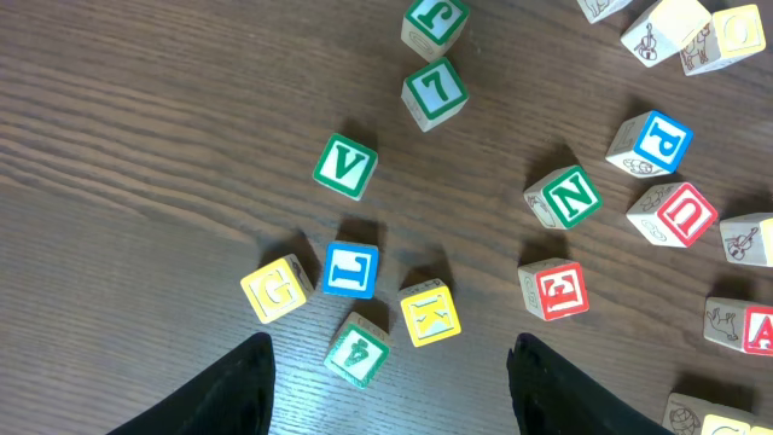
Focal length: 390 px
Input: Horizontally, does moving the gripper right lead toward the yellow block at 428,307?
Output: Yes.
Input: What's the sideways direction that gets the gripper clear of the blue block at 353,259?
Output: right
Input: With a forward move of 5 centimetres, do the fingertips end up short of where they'd be level with the blue block at 353,259?
Output: Yes.
